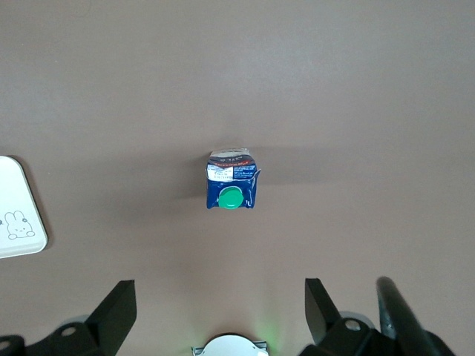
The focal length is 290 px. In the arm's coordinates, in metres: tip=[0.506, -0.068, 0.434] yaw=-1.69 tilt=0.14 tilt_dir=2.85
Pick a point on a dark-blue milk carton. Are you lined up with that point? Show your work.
Dark-blue milk carton: at (233, 172)
Going straight down, the gripper lands at: (233, 180)
Error right in the image ≈ 0.000 m
Error up in the image ≈ 0.011 m
Image right, in the arm's axes = (cos(yaw), sin(yaw)) = (cos(-1.69), sin(-1.69)) = (-0.119, -0.993)
Image up, in the arm's axes = (-sin(yaw), cos(yaw)) = (0.993, -0.119)
Move = error right × image right + error up × image up = 0.000 × (-0.119, -0.993) + 0.011 × (0.993, -0.119) = (0.011, -0.001) m
Target = tip + move = (0.506, -0.068) + (0.011, -0.001) = (0.517, -0.069) m
Length of the move = √(0.011² + (-0.001)²) = 0.011 m
Lined up (within 0.02 m)? 0.011 < 0.02, so yes
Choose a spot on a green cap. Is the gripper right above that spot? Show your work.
Green cap: at (231, 196)
Going straight down, the gripper lands at: (233, 180)
Error right in the image ≈ -0.002 m
Error up in the image ≈ -0.022 m
Image right, in the arm's axes = (cos(yaw), sin(yaw)) = (cos(-1.69), sin(-1.69)) = (-0.119, -0.993)
Image up, in the arm's axes = (-sin(yaw), cos(yaw)) = (0.993, -0.119)
Move = error right × image right + error up × image up = -0.002 × (-0.119, -0.993) + (-0.022) × (0.993, -0.119) = (-0.022, 0.005) m
Target = tip + move = (0.506, -0.068) + (-0.022, 0.005) = (0.484, -0.063) m
Length of the move = √((-0.022)² + 0.005²) = 0.023 m
Lined up (within 0.02 m)? 0.023 ≥ 0.02, so no
